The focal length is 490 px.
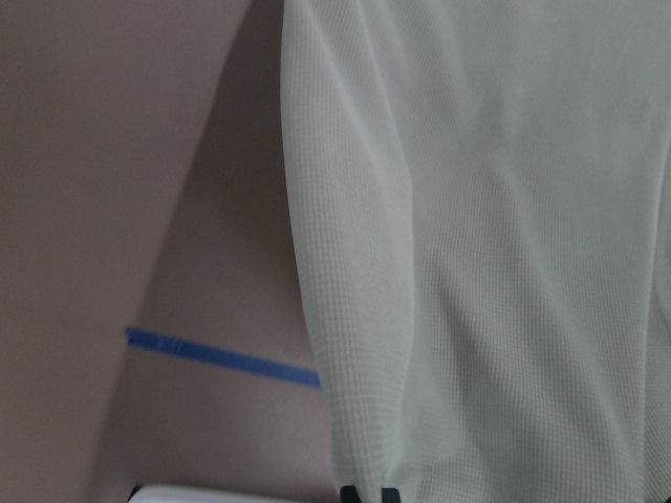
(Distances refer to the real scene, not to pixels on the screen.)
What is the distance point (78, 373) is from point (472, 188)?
9.65 inches

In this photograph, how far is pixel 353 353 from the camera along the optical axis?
0.161m

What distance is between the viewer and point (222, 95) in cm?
25.9

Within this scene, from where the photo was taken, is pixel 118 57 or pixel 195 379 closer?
pixel 118 57

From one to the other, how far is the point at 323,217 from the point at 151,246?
0.120 metres

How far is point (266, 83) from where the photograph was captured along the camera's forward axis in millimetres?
264

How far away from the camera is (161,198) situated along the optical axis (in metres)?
0.257

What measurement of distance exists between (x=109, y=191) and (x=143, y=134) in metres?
0.034

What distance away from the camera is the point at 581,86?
31.6 centimetres

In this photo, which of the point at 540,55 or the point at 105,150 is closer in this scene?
the point at 105,150

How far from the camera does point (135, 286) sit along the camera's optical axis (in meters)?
0.258

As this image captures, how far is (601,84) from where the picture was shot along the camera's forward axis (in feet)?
1.051

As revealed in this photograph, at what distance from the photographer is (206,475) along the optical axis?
280 mm

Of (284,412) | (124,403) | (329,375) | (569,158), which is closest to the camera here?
(329,375)

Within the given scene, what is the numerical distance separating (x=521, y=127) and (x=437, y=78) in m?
0.066

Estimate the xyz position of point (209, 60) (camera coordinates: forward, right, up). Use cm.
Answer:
(25.5, -6.6, 10.2)

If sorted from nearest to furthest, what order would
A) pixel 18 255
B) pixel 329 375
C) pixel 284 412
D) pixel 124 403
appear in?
pixel 329 375, pixel 18 255, pixel 124 403, pixel 284 412

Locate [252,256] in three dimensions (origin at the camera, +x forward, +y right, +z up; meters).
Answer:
(0.273, -0.047, -0.001)

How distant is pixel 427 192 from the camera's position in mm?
286

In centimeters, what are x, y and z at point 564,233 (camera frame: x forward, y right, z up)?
(31.8, 14.9, 1.4)

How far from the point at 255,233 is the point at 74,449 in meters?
0.150

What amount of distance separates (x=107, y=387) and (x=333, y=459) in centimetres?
16.3
